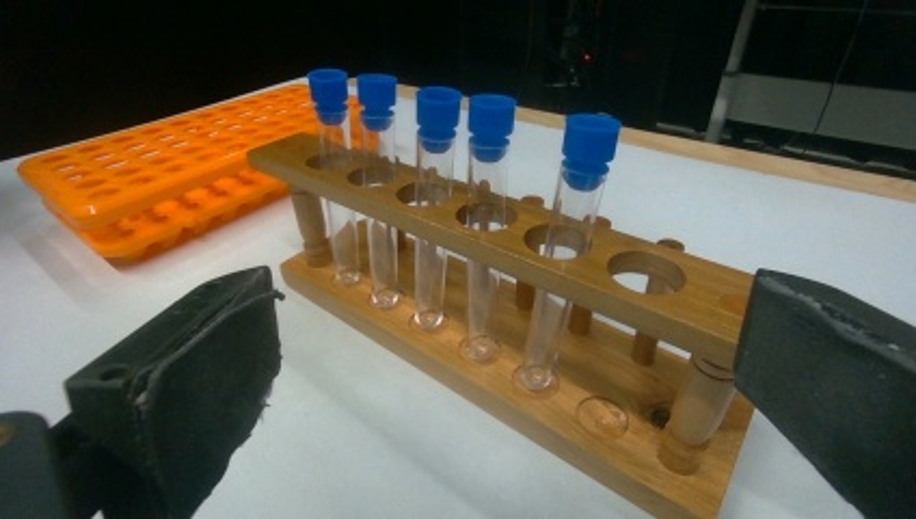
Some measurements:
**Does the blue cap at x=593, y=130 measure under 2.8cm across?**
Yes.

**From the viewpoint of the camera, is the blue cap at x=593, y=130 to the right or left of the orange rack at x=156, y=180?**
Right.

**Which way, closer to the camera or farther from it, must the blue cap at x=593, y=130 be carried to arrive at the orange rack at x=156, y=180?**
Farther.

